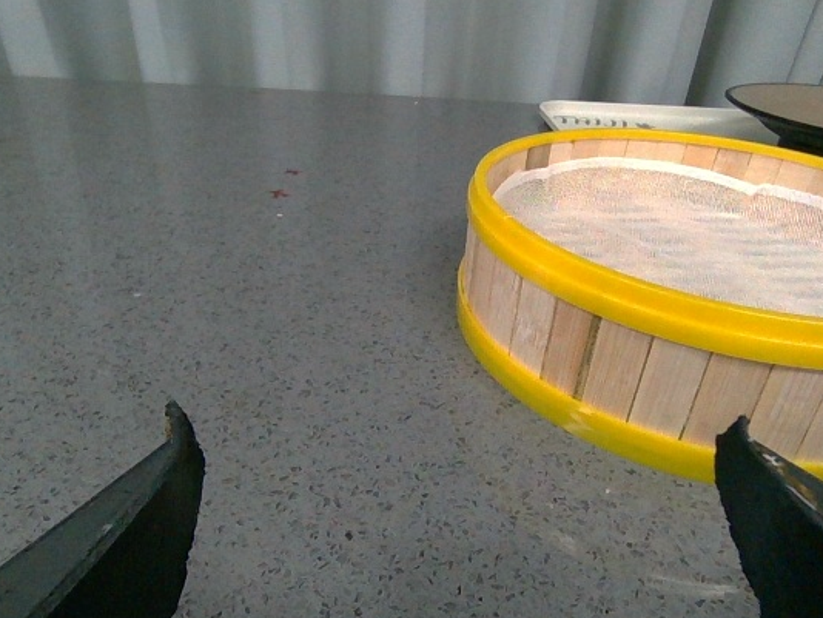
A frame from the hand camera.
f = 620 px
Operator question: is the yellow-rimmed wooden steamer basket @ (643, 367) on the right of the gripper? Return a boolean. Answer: True
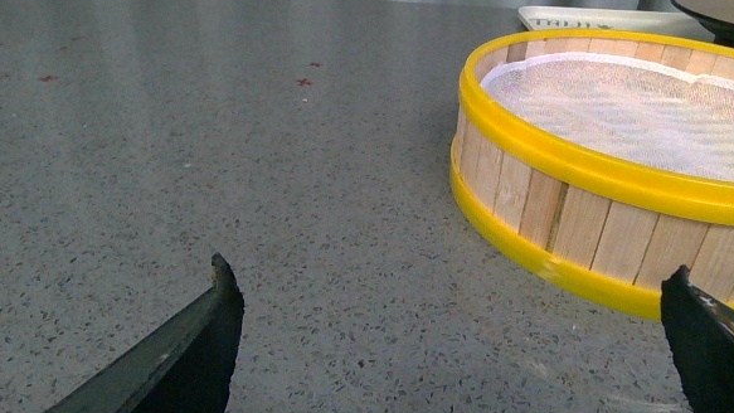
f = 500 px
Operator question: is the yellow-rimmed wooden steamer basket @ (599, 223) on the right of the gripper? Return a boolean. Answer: True
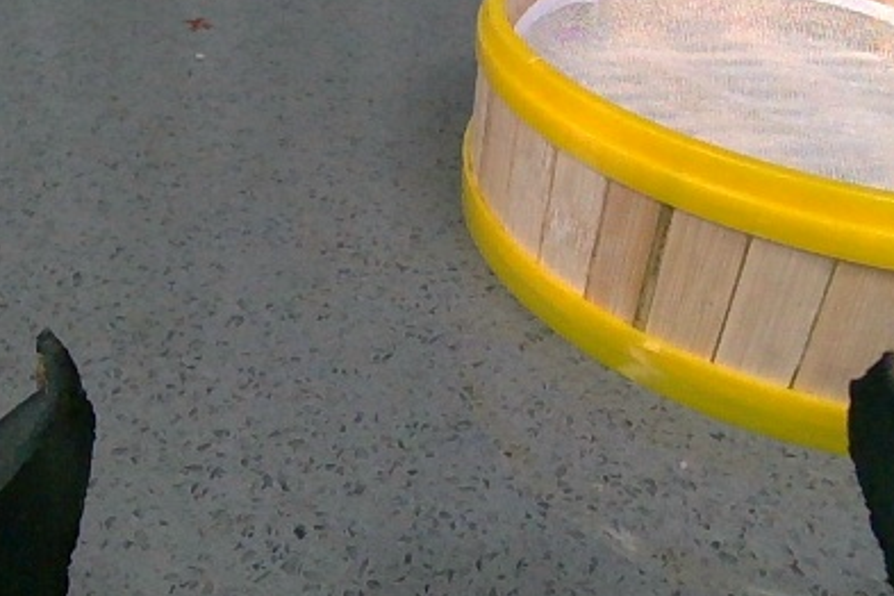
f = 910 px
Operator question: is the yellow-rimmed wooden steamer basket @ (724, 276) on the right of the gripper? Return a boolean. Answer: True
